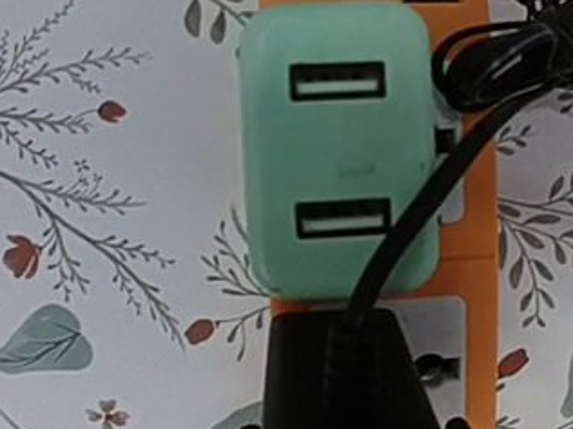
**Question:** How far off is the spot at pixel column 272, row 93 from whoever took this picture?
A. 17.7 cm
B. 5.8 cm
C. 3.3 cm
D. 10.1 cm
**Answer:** D.

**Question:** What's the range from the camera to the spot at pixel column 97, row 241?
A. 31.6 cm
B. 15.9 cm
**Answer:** B.

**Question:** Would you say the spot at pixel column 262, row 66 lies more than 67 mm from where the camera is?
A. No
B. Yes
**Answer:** B.

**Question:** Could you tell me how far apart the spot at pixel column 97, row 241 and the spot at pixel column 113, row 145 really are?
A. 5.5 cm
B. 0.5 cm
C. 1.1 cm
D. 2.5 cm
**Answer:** D.

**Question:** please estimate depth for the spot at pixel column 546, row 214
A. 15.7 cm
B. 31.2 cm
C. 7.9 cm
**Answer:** A.

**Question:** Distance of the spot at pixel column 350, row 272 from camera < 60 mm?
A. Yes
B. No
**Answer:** B.

